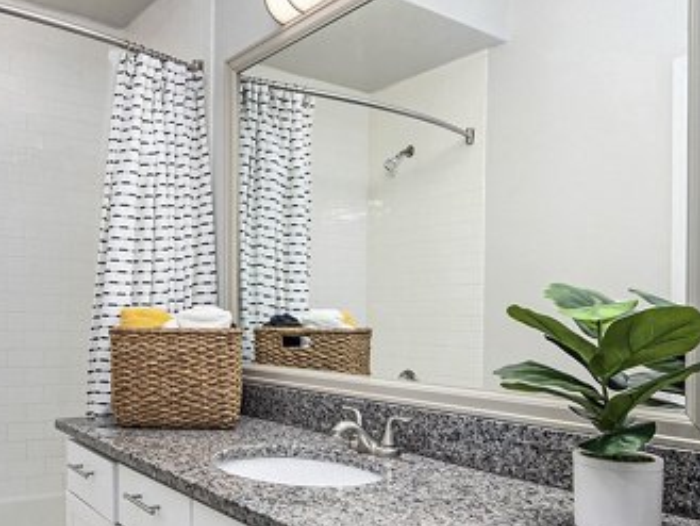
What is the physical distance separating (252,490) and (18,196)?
2.15 m

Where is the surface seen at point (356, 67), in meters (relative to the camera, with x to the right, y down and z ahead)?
(0.01, -0.51, 1.81)

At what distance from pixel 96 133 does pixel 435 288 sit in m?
2.06

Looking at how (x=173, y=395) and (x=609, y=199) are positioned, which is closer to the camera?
(x=609, y=199)

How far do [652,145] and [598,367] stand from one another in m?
0.45

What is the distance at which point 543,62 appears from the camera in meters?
1.38

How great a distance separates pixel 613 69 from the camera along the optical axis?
1.27m

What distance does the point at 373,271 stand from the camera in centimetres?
172

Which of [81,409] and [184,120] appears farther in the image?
[81,409]

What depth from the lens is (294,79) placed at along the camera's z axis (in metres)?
2.00

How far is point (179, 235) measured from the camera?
218 centimetres

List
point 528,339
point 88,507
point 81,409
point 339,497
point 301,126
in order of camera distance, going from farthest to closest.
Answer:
point 81,409, point 301,126, point 88,507, point 528,339, point 339,497

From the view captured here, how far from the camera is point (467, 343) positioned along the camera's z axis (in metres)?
1.47

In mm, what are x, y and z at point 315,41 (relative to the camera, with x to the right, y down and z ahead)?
(-104, -622, 1925)

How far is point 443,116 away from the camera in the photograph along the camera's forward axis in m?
1.57

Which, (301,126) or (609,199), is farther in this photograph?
(301,126)

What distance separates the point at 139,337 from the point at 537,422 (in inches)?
41.4

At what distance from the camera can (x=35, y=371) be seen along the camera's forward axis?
2.71 metres

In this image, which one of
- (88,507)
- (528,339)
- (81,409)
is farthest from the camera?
(81,409)

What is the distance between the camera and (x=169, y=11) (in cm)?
259

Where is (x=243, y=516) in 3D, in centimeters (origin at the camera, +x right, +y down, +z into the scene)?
(-18, 42, 104)

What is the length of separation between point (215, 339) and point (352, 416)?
447 millimetres

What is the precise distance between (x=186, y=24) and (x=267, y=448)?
1661mm
